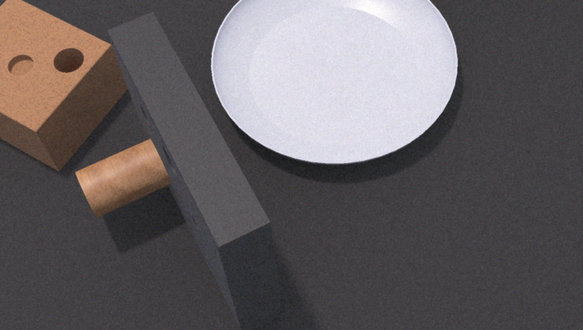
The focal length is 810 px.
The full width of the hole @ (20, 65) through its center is 15 mm.
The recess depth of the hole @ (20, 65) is 5 mm.
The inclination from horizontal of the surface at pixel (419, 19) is 33°.
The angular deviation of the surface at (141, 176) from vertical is 45°.
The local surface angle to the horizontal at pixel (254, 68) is 0°.
